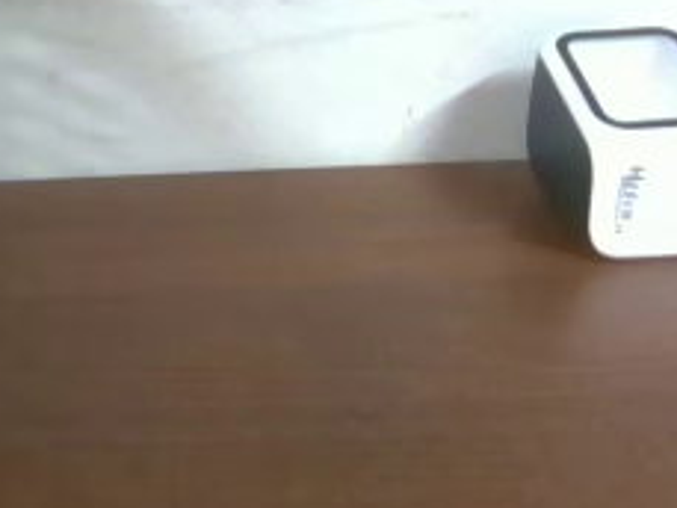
Q: depth from camera for the spot at pixel (75,16)
Use cm. Format: JSON
A: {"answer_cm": 57.7}
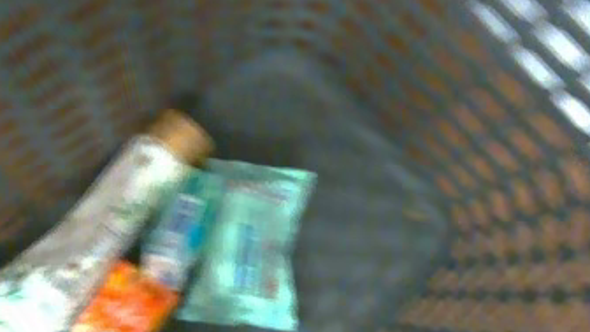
Q: depth from camera for the spot at pixel (304,257)
Use cm. Format: JSON
A: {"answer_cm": 44.7}
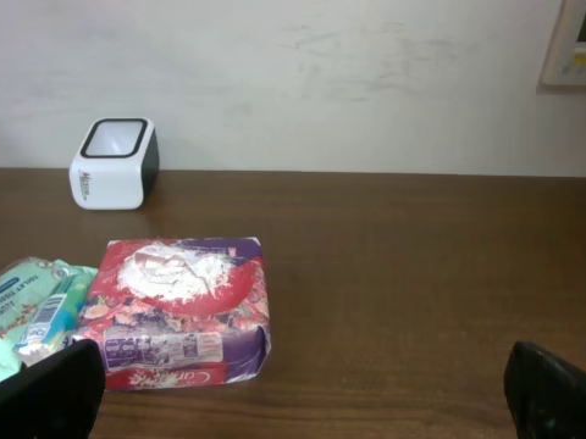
Q: depth from camera for the spot at pixel (382,46)
Use cm. Format: JSON
A: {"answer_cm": 53.5}
